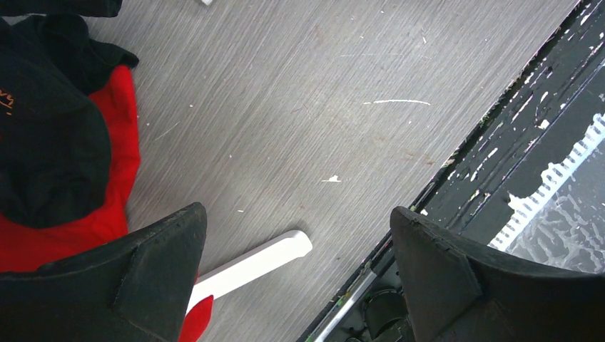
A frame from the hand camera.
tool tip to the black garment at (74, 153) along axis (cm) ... 10
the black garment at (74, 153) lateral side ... left
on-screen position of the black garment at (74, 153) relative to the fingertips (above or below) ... above
